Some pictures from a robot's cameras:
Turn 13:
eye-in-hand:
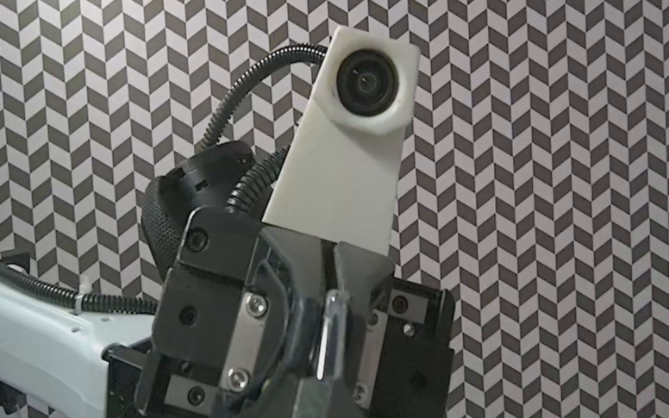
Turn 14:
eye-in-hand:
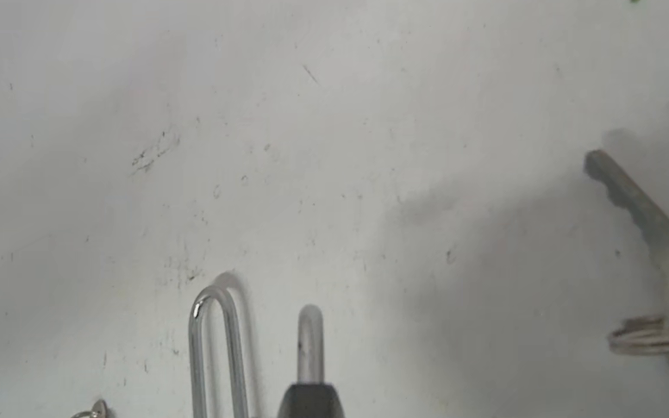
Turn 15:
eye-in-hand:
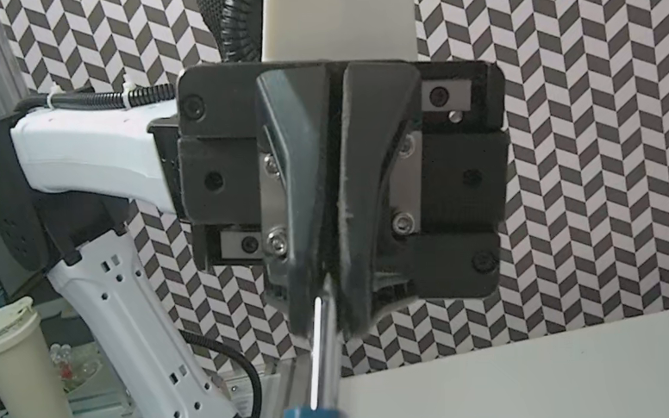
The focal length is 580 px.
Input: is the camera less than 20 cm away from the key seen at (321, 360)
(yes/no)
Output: Yes.
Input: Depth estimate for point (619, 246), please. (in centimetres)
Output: 76.3
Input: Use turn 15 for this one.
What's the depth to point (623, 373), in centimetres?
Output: 64.3
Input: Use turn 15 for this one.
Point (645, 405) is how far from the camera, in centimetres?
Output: 59.7
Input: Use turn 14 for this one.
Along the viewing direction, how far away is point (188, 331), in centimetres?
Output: 20.3
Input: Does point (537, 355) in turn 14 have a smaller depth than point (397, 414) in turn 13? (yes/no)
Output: Yes.
